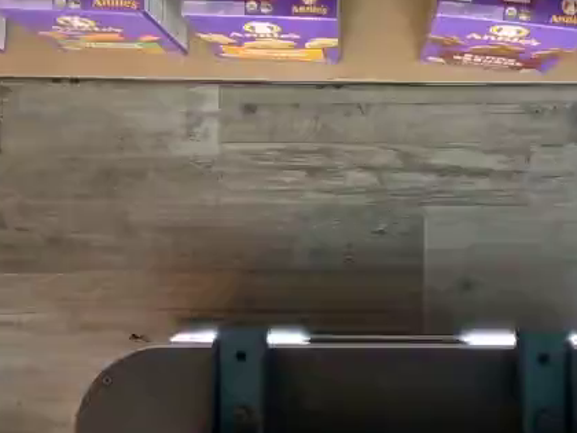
The camera depth at the grey plank floor at (294, 209) is 101cm.
Relative to the camera, pixel (245, 415) sits at a depth of 64cm.
Pixel (286, 52) appears at a camera distance of 88cm.
The z-distance from the camera to pixel (100, 309) is 103cm.
A string stretched from the grey plank floor at (294, 209) to pixel (100, 309) would measure 27cm.
Pixel (283, 193) has a depth from the camera of 101cm.
